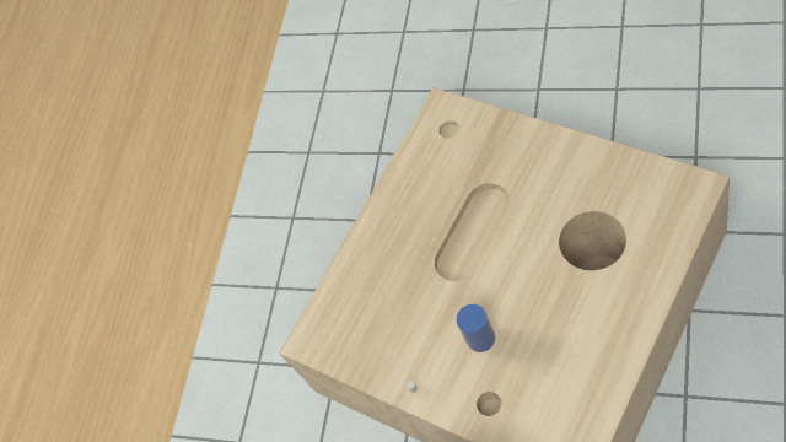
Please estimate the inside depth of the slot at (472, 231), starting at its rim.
0.3 inches
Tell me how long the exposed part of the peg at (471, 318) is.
1.2 inches
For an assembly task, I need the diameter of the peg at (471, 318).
0.7 inches
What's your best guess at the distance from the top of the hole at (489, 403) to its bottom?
0.5 inches
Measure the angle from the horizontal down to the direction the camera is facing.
58°
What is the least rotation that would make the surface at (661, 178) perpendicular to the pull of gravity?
0°
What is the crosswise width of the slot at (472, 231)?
1.1 inches
